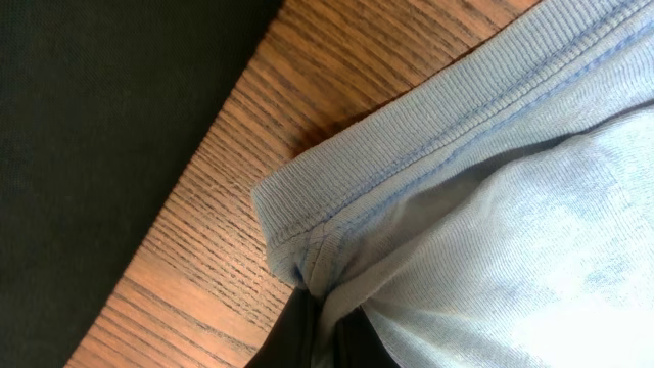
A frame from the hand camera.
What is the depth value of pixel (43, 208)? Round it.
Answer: roughly 11 centimetres
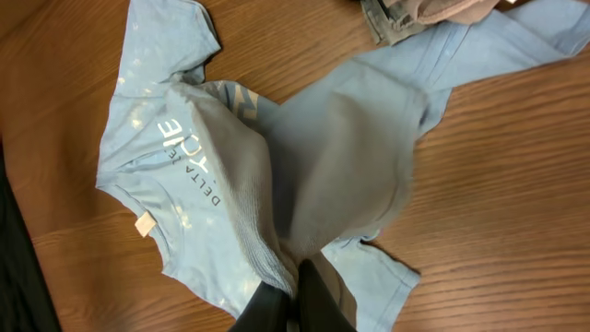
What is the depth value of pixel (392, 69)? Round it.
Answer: roughly 32 centimetres
